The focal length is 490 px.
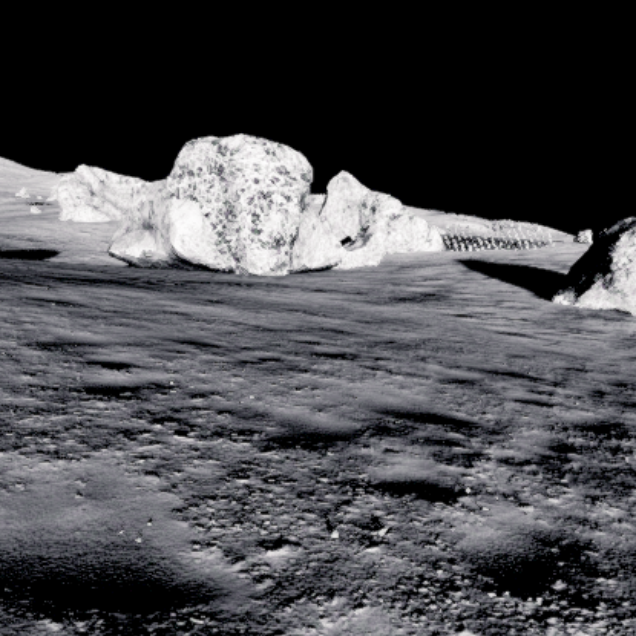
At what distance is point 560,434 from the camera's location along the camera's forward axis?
5.67m

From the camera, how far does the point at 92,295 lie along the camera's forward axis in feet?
38.7

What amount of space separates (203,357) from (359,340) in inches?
166

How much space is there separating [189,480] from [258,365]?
12.0 feet

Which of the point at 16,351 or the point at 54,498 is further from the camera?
the point at 16,351

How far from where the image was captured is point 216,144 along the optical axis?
27.2 metres

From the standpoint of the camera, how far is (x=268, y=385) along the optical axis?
6013 mm

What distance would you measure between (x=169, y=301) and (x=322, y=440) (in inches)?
357

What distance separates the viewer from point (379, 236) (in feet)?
123

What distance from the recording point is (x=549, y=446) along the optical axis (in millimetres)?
5161

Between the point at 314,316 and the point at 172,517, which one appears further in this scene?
the point at 314,316

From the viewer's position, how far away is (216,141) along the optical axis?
27525 mm

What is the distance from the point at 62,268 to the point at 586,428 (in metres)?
18.6

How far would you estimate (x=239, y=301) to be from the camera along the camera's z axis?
47.8 feet

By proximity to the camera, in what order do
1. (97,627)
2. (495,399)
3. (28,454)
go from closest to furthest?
1. (97,627)
2. (28,454)
3. (495,399)

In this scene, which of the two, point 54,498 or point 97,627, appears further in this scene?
point 54,498

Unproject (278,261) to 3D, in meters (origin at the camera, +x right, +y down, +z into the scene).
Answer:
(-2.21, -3.02, 27.45)

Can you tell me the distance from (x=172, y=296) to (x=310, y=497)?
11.1m

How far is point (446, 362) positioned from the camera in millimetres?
9269

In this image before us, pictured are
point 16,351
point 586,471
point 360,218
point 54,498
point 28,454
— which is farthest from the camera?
point 360,218

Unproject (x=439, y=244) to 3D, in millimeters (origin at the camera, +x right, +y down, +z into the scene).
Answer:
(10622, -6289, 43879)

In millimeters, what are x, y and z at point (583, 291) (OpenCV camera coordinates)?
(12299, -1127, 22963)

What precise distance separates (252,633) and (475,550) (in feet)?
5.13
